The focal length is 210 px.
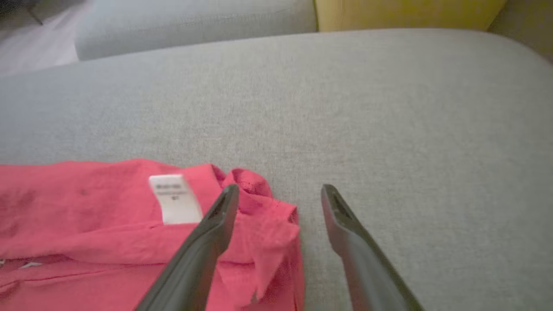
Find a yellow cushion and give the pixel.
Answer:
(410, 13)

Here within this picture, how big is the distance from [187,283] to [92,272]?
0.453 ft

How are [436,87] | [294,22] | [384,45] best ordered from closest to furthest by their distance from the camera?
1. [436,87]
2. [384,45]
3. [294,22]

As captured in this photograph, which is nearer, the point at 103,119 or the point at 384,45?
the point at 103,119

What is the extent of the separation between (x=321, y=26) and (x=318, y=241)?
0.458 meters

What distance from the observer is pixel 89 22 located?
0.452 metres

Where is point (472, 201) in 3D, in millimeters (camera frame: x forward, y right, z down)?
(152, 144, 21)

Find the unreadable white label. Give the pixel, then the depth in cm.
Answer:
(174, 198), 12.2 cm

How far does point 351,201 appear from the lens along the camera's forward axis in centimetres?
15.9

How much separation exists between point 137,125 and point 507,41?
464mm

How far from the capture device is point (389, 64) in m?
0.234

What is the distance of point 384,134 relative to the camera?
0.185m

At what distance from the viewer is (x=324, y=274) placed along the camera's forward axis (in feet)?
0.461

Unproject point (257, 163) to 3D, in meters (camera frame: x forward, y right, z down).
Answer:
(0.181, -0.017, -0.008)

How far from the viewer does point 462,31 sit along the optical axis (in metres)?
0.274

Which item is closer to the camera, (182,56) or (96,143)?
(96,143)

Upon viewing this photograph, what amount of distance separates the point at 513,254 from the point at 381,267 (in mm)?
146

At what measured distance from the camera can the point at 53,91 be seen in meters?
0.276

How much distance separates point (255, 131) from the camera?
198 millimetres
